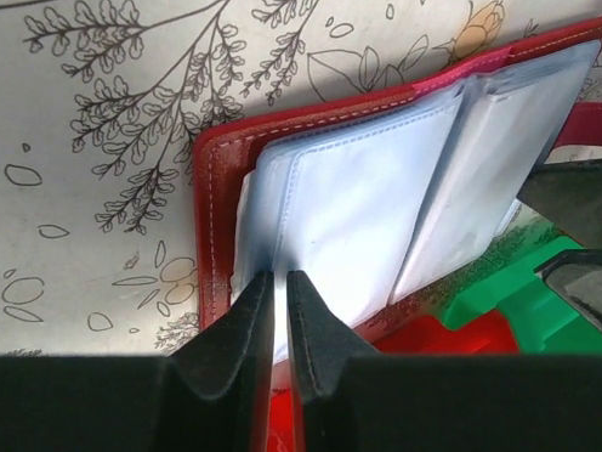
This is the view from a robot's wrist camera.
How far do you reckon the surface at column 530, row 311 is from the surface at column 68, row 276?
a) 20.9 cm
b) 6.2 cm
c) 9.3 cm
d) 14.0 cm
a
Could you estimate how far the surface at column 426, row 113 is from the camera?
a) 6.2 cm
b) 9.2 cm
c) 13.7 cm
c
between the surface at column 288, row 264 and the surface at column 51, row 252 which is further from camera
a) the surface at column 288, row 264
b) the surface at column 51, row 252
a
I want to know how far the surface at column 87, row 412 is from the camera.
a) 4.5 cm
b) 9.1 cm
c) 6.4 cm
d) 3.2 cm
d
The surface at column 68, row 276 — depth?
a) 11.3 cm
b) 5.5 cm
a
